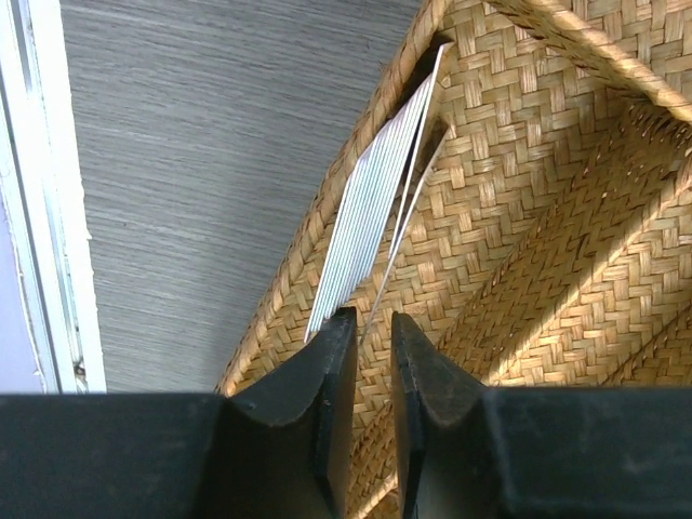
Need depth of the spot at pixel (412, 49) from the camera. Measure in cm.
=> about 12.3 centimeters
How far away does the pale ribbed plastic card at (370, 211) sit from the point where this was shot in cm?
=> about 11.7 centimeters
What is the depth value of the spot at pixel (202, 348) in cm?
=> about 26.4 centimeters
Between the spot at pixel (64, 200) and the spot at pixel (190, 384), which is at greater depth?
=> the spot at pixel (190, 384)
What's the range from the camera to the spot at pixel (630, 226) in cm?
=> about 13.3 centimeters
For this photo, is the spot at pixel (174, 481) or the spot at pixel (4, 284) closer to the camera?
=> the spot at pixel (174, 481)
